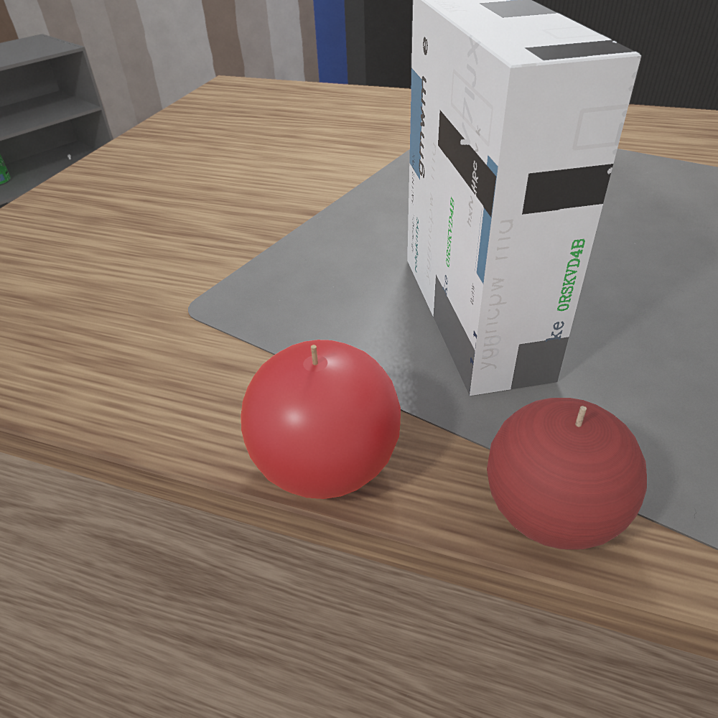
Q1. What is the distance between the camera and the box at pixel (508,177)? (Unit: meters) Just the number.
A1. 0.270

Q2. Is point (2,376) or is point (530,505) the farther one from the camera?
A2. point (2,376)

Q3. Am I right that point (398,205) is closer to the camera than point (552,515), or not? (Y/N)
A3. N

